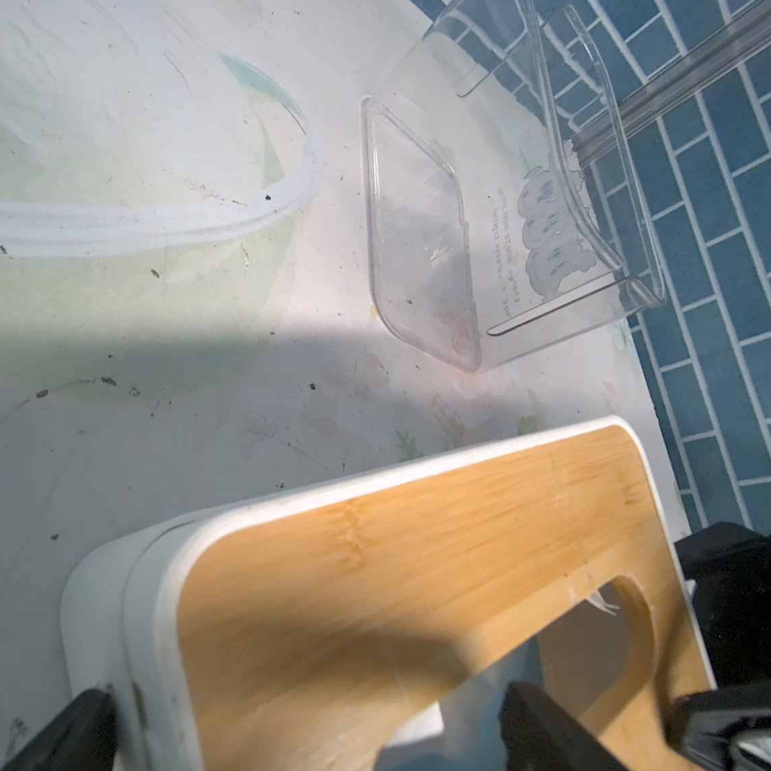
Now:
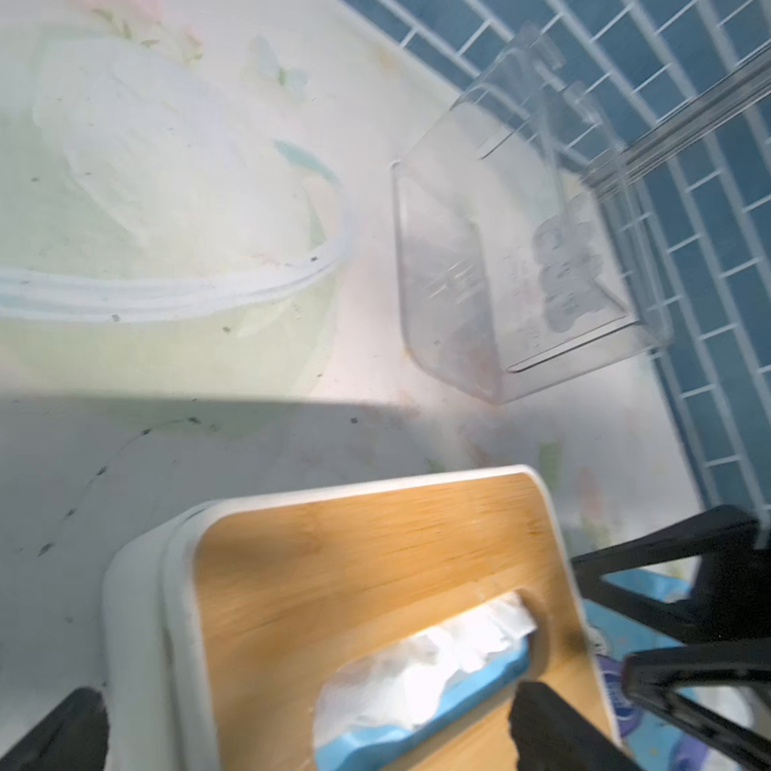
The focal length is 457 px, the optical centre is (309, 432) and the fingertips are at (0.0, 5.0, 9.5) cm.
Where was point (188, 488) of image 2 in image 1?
[100, 465]
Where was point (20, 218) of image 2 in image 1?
out of view
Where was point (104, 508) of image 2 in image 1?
out of view
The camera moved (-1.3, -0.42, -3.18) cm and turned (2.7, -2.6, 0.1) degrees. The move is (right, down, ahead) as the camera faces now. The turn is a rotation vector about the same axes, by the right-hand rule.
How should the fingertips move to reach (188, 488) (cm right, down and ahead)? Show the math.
Match in image 1: (100, 465)
Lens distortion: small
Without the rotation = (100, 465) rotated by (-2.7, 2.6, -0.1) degrees = (124, 486)
Shift in x = 124 - 188 = -64 px
Pixels from centre = 124 - 309 = -185 px
Depth = (focal length * move right - pixels from centre * move ahead) / shift = (457 * (-1.3) - (-185) * (-3.18)) / (-64) = (-594.1 - 588.3) / (-64) = -1182.4 / (-64) = 18.5 cm
Right of the camera ~ -4.9 cm
Down from the camera ~ 2.1 cm
From the fingertips = (right, down, depth) - fingertips = (-4.9, 2.1, 18.5) - (0.0, 5.0, 9.5) = (-4.9, -2.9, 9.0) cm
Between the fingers? no
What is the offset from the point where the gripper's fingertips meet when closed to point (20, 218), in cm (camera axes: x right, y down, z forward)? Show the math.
Match in image 1: out of view, so can't triangulate
Estimated depth ~ 17.1 cm
Right of the camera ~ -10.8 cm
Down from the camera ~ -7.6 cm
From the fingertips = (right, down, depth) - fingertips = (-10.8, -7.6, 17.1) - (0.0, 5.0, 9.5) = (-10.8, -12.6, 7.6) cm
Between the fingers? no
